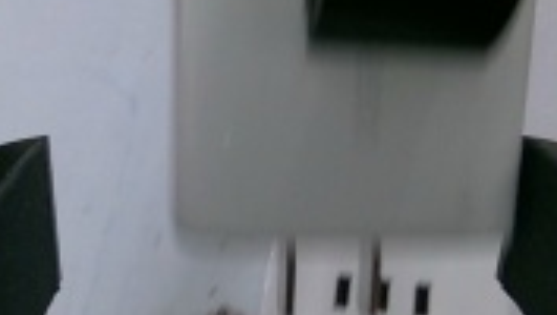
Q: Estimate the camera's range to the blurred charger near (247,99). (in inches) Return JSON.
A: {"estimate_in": 5.1}
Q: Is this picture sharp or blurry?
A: Blurry
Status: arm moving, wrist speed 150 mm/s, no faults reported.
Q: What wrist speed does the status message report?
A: The reported wrist speed is 150 mm/s.
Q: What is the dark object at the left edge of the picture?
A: A gripper finger
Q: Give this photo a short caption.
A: Pale block between two dark gripper fingers
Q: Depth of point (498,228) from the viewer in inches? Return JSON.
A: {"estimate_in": 4.7}
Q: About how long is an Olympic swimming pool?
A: 50 metres
